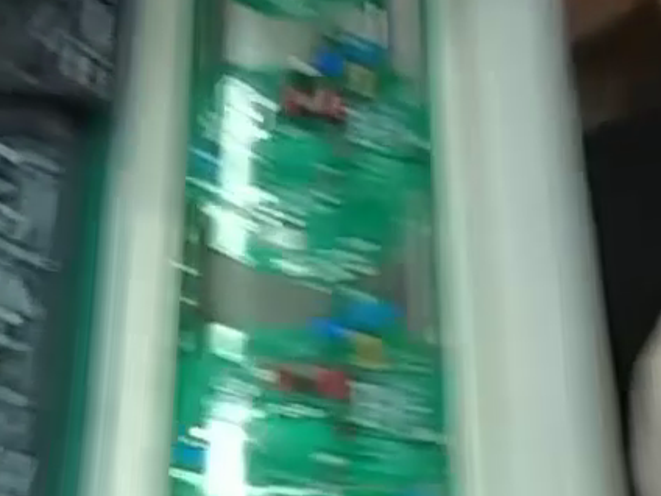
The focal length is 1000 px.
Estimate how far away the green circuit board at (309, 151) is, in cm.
36.6
